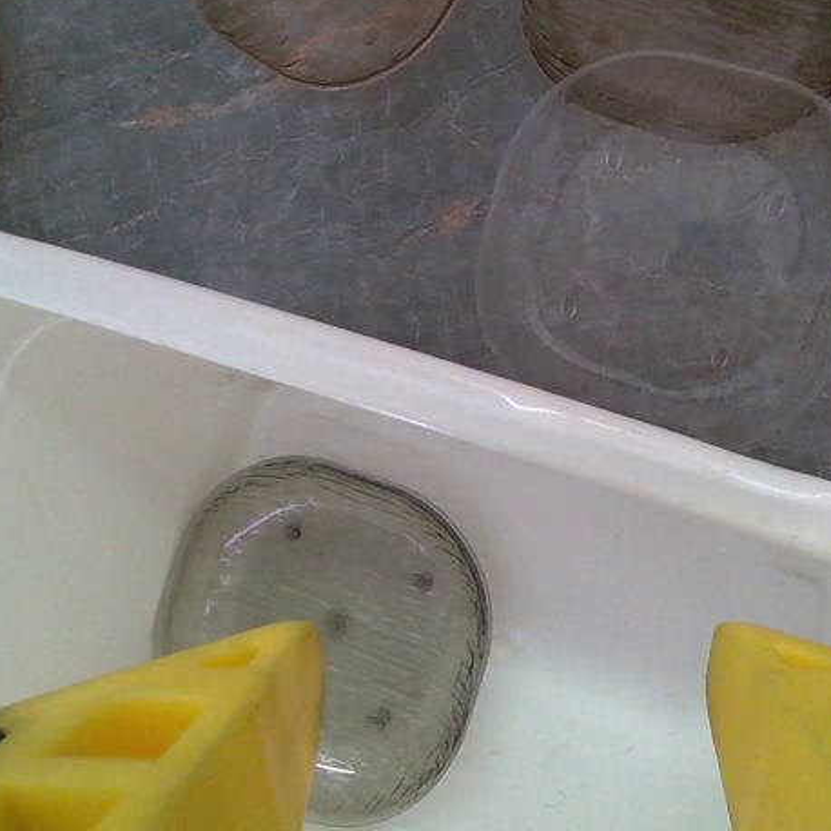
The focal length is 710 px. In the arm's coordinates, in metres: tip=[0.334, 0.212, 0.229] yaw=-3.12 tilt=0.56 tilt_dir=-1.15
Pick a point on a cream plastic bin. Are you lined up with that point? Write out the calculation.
Cream plastic bin: at (98, 391)
Spot straight below the gripper: (634, 500)
Error right in the image ≈ -0.174 m
Error up in the image ≈ 0.043 m
Image right, in the arm's axes = (cos(yaw), sin(yaw)) = (cos(-3.12), sin(-3.12)) = (-1.000, -0.022)
Image up, in the arm's axes = (-sin(yaw), cos(yaw)) = (0.022, -1.000)
Move = error right × image right + error up × image up = -0.174 × (-1.000, -0.022) + 0.043 × (0.022, -1.000) = (0.175, -0.039) m
Target = tip + move = (0.334, 0.212) + (0.175, -0.039) = (0.509, 0.173) m
Length of the move = √(0.175² + (-0.039)²) = 0.179 m
Lined up (within 0.02 m)? 0.179 ≥ 0.02, so no
